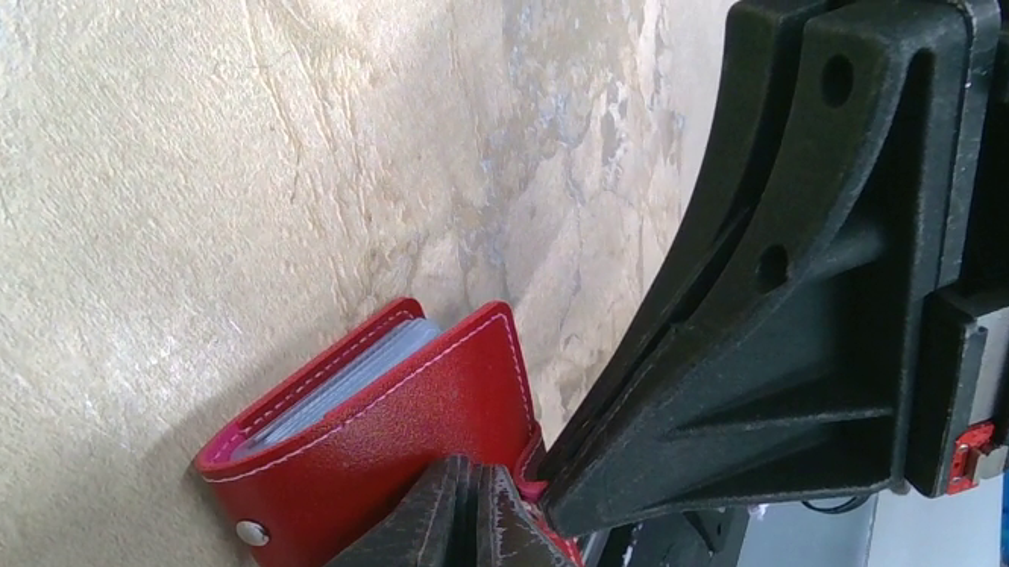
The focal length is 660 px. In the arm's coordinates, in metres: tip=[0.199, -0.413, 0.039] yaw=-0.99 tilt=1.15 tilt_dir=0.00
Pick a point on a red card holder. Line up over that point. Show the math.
Red card holder: at (313, 488)
Going straight down, the gripper lands at: (377, 462)
Error right in the picture ≈ -0.035 m
Error up in the picture ≈ -0.001 m
Picture right, in the arm's axes = (cos(yaw), sin(yaw)) = (cos(-0.99), sin(-0.99)) = (0.549, -0.836)
Picture up, in the arm's axes = (-sin(yaw), cos(yaw)) = (0.836, 0.549)
Move = error right * picture right + error up * picture up = -0.035 * (0.549, -0.836) + (-0.001) * (0.836, 0.549) = (-0.020, 0.029) m
New position = tip + move = (0.199, -0.413) + (-0.020, 0.029) = (0.179, -0.384) m
Length of the move = sqrt((-0.020)^2 + 0.029^2) = 0.035 m
Already lined up (within 0.02 m)? 0.035 >= 0.02, so no
